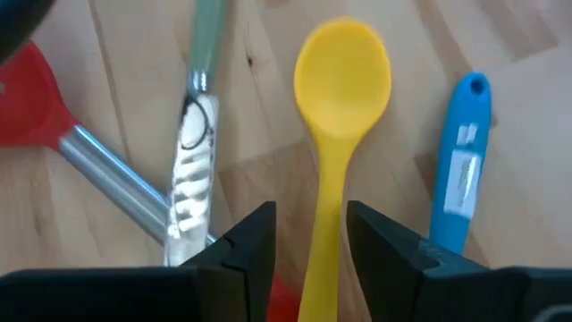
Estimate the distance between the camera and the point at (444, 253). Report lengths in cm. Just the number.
6.6
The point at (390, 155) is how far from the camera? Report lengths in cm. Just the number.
13.7
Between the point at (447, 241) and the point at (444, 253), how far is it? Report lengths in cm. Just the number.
5.5
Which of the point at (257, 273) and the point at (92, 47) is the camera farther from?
point at (92, 47)
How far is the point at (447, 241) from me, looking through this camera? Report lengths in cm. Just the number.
11.3
